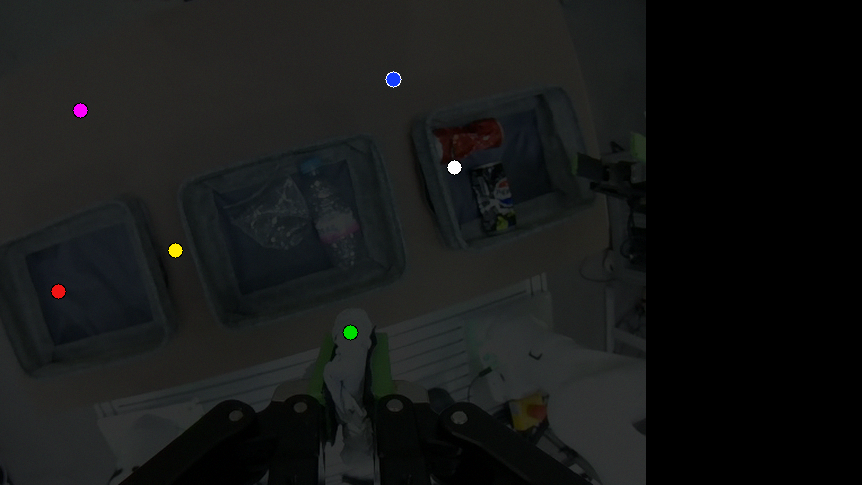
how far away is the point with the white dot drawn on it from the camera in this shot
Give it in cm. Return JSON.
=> {"answer_cm": 64}
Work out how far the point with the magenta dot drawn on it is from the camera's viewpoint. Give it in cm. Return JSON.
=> {"answer_cm": 55}
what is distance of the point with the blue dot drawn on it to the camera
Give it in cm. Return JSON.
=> {"answer_cm": 62}
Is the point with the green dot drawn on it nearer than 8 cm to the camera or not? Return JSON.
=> {"answer": false}
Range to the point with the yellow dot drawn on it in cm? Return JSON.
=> {"answer_cm": 60}
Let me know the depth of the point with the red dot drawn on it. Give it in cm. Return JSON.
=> {"answer_cm": 57}
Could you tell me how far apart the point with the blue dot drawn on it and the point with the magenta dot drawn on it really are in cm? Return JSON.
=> {"answer_cm": 51}
